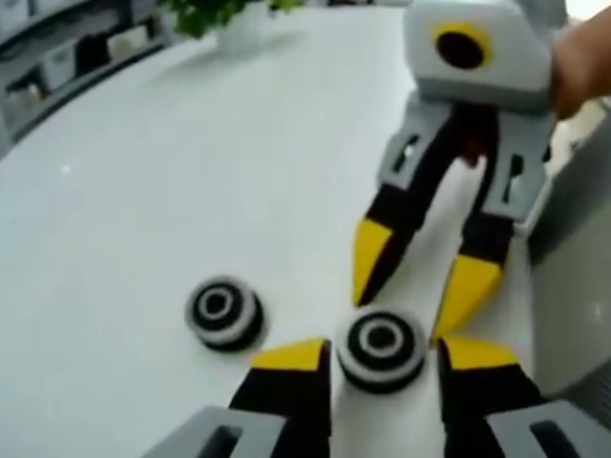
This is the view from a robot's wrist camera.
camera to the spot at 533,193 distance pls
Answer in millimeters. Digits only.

109

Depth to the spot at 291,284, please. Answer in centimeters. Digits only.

18

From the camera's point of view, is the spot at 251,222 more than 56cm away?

no

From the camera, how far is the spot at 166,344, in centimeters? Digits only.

17

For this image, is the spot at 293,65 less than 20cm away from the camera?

no

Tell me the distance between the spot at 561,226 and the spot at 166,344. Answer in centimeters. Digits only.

28

